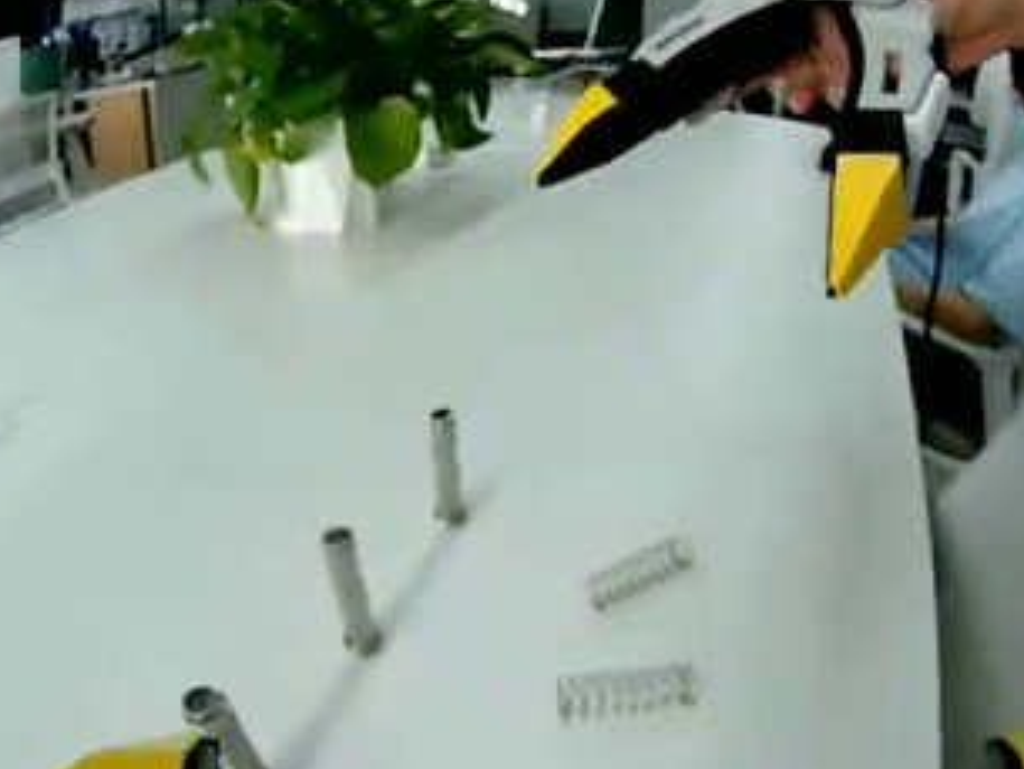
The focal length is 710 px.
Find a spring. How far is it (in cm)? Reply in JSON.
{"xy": [592, 696], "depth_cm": 25.7}
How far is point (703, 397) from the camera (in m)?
0.45
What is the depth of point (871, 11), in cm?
22.1
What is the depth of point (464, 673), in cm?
26.3
